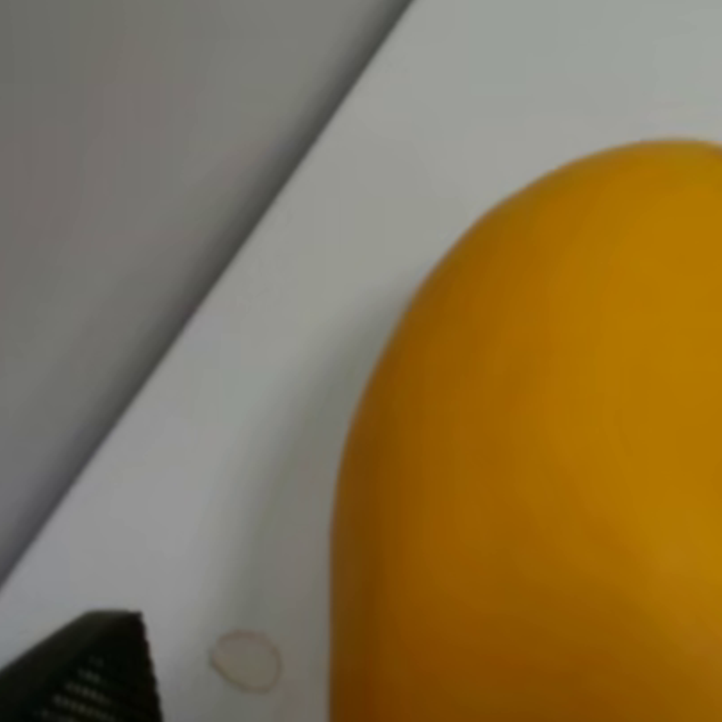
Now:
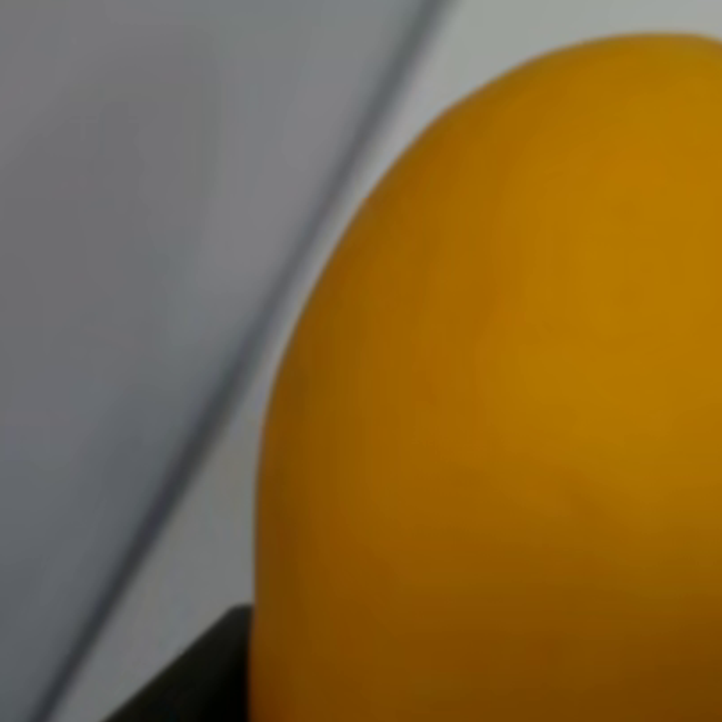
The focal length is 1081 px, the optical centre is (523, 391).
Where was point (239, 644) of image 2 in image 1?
on the gripper
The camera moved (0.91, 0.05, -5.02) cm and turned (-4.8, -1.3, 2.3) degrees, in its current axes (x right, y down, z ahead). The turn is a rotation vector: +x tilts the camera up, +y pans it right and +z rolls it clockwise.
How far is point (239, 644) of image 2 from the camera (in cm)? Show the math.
In image 1: it moves with the camera, so can't triangulate
Depth by eye ≈ 9.8 cm
